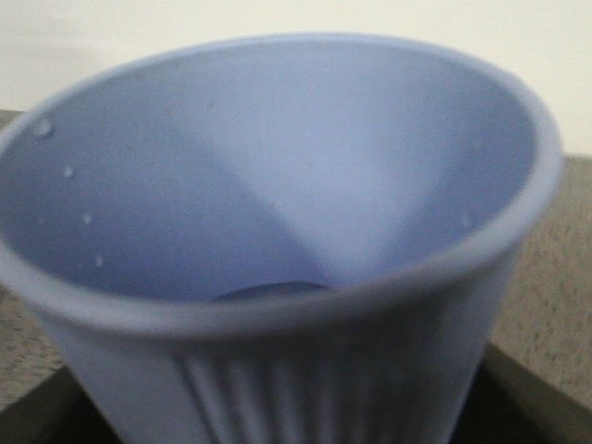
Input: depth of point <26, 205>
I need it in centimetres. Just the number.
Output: 7.9
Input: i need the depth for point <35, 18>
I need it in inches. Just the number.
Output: 12.9
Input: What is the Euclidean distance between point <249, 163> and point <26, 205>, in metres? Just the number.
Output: 0.049
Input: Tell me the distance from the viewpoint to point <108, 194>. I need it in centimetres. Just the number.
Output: 9.7
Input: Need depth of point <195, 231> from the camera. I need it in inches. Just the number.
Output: 4.6
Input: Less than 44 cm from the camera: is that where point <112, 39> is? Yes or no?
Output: Yes
